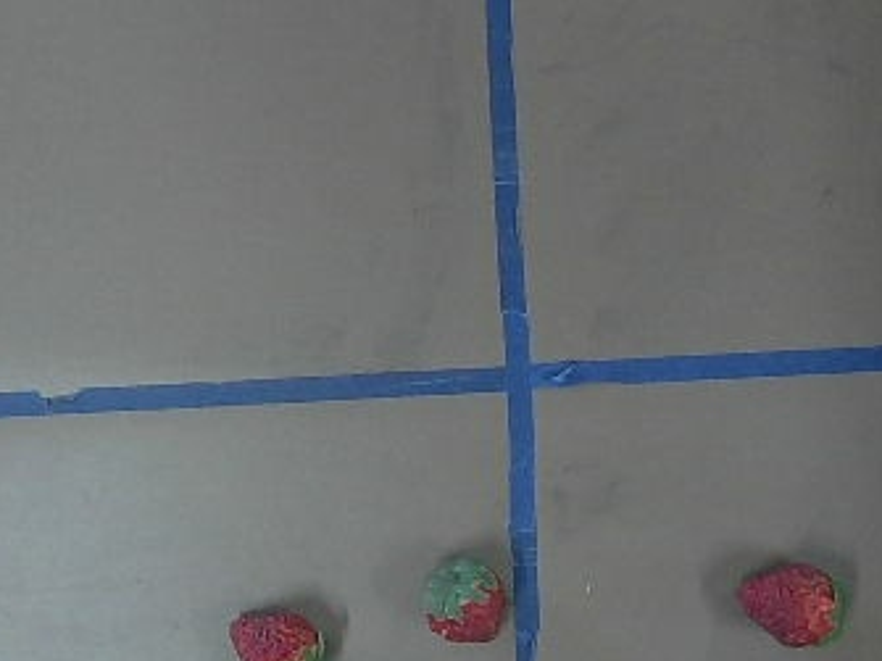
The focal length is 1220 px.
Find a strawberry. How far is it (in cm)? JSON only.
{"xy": [462, 588], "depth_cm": 46.3}
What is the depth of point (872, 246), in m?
0.478
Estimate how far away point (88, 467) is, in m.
0.488
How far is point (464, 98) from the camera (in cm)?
47.7
